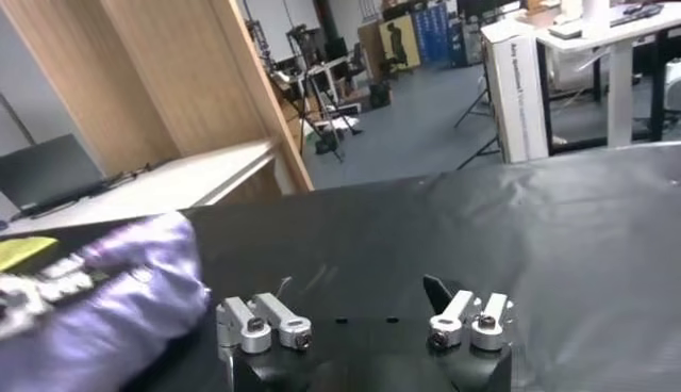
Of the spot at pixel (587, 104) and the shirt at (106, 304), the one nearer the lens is the shirt at (106, 304).
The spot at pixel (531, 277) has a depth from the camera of 0.31 metres.
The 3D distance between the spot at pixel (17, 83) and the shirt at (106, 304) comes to 4.04 metres.
